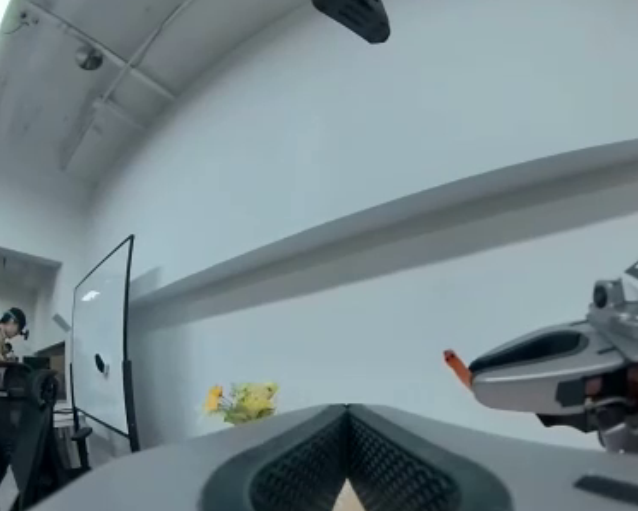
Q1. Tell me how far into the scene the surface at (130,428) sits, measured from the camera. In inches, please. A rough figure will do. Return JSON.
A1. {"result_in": 31}

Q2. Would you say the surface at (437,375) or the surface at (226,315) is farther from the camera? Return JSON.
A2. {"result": "surface at (226,315)"}

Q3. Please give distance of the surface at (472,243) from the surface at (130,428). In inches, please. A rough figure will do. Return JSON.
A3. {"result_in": 56}

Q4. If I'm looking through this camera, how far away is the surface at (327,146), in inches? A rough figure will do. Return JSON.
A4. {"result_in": 33}

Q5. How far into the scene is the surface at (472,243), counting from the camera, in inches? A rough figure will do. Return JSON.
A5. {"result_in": 27}

